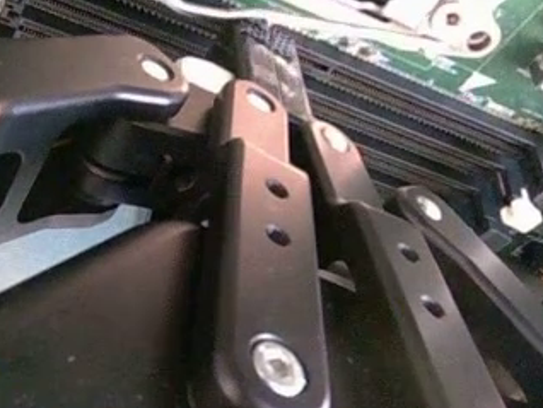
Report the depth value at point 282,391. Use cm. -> Looks like 7.2 centimeters.
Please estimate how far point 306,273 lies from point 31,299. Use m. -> About 0.037 meters.
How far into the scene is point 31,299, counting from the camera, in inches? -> Around 2.9 inches.
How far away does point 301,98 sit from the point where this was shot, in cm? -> 14.6 centimeters or so.
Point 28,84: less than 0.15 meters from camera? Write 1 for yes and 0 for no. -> 1
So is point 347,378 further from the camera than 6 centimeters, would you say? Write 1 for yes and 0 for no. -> 1
